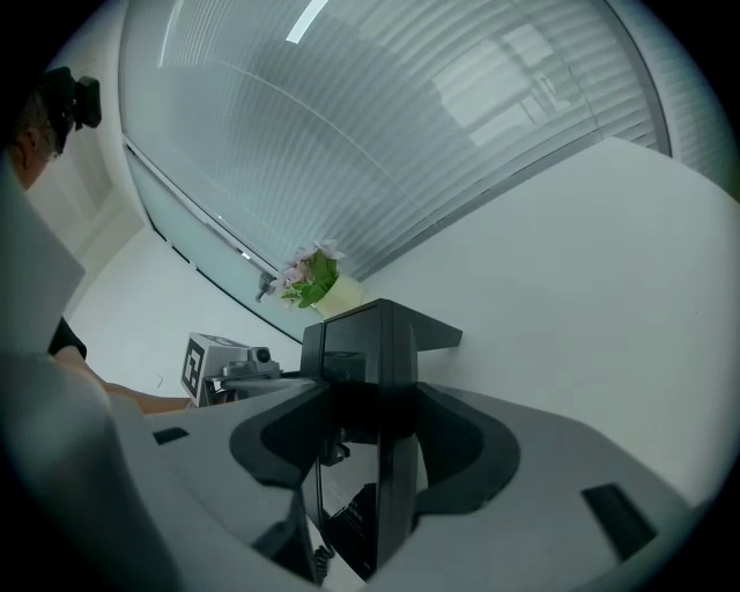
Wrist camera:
1. The spot at pixel column 257, row 330 and the spot at pixel column 325, row 171: distance? I need it in cm. No need to be exact.
Looks like 147 cm.
2. Camera distance of the spot at pixel column 231, row 202? I need it in cm. No need to be exact.
The camera is 46 cm from the spot at pixel column 231, row 202.
3. Straight-line distance, the spot at pixel column 490, row 226 to the spot at pixel column 505, row 378? I need it in cm. No need to be exact.
approx 22 cm
4. Estimate the true distance between the spot at pixel column 516, row 264 and the spot at pixel column 231, row 202. I need it in cm. No need to be exact.
Best guess: 76 cm.
5. Which is farther from the spot the photo was taken from, the spot at pixel column 490, row 226 or the spot at pixel column 325, row 171?
The spot at pixel column 325, row 171 is the farther one.
6. Say how much deeper the spot at pixel column 257, row 330 sits than the spot at pixel column 505, row 378. I need it in cm. No need to be exact.
123 cm farther.
7. Camera-to-spot at pixel column 458, row 254 range? I need it in cm. No need to be exact.
Roughly 26 cm from the viewpoint.
8. Let me know the depth of the spot at pixel column 516, row 264. I need it in cm. No need to be exact.
17 cm, roughly.
